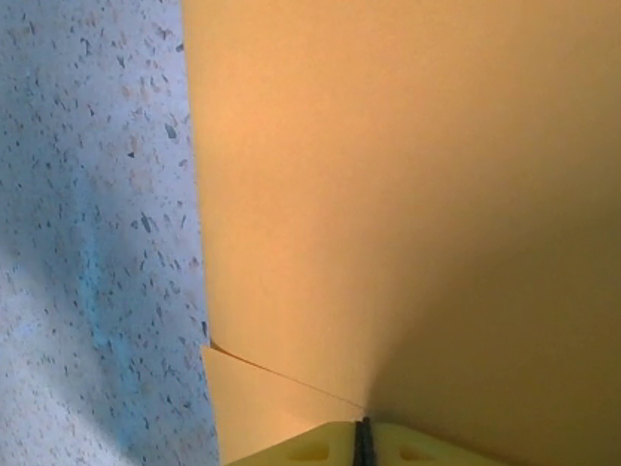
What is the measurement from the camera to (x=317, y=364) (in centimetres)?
10.3

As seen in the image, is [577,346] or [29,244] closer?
[577,346]

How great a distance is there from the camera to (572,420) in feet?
0.225

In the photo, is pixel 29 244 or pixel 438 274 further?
pixel 29 244

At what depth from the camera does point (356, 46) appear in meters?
0.082

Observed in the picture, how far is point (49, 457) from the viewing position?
251 mm

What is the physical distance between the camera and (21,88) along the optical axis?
18.4 cm

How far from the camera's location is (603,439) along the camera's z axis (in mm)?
66

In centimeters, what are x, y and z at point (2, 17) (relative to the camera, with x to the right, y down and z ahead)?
(-9.4, -6.6, 18.4)

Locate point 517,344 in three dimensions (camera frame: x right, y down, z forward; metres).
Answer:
(0.026, 0.014, 0.072)

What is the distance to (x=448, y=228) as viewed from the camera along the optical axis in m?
0.076

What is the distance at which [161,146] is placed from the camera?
5.01 inches

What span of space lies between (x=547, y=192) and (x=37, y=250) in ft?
0.603

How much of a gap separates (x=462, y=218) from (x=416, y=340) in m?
0.021

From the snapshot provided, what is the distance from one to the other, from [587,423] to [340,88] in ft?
0.183

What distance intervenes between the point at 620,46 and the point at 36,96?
165 millimetres

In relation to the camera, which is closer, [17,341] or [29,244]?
[29,244]
